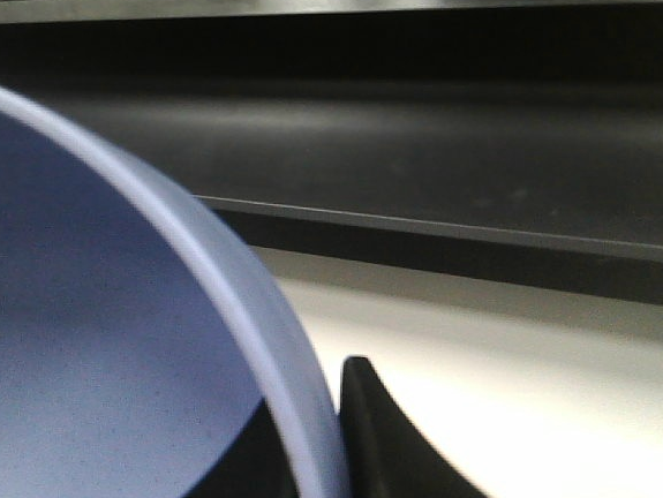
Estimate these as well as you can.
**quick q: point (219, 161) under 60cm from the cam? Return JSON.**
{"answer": true}

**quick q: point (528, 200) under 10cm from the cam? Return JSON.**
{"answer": false}

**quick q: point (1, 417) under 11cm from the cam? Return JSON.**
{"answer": false}

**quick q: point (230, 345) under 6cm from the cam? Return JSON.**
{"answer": false}

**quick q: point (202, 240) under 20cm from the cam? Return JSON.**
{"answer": true}

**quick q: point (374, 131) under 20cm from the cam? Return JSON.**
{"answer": false}

